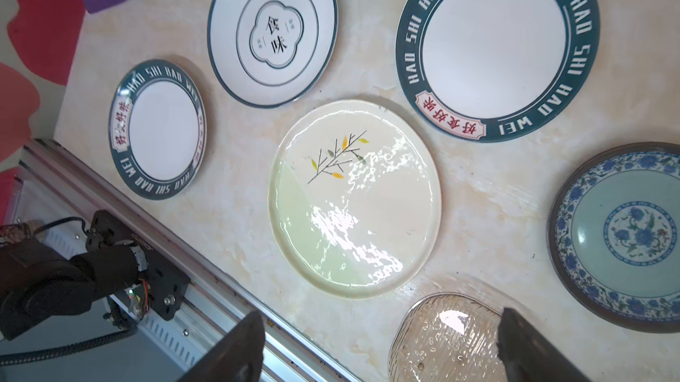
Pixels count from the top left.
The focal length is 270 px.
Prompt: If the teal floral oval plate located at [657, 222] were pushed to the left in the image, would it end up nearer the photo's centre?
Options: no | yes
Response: yes

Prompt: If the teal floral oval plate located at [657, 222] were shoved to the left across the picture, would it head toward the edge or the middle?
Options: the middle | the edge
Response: the middle

